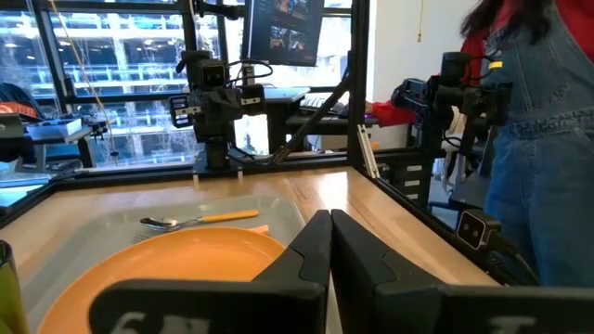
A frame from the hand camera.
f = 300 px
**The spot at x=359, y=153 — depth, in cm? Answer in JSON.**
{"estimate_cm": 76.8}

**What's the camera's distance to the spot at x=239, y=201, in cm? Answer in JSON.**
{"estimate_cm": 58.1}

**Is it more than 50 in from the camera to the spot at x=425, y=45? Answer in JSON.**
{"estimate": true}

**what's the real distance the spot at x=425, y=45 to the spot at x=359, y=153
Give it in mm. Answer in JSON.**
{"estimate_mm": 2498}

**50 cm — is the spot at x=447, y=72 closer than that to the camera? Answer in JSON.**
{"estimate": false}

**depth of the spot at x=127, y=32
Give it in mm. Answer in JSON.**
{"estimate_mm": 2705}

